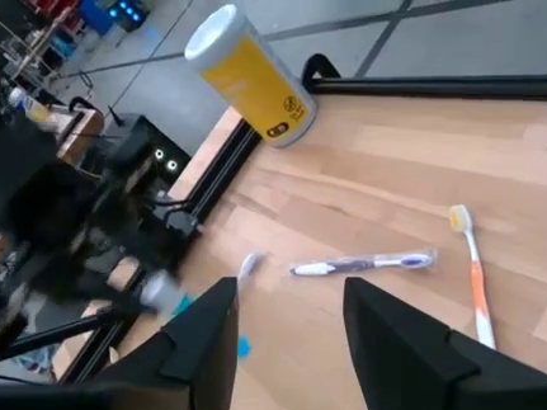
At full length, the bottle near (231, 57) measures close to 22.5 centimeters.
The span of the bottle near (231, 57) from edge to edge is 9.5 centimeters.
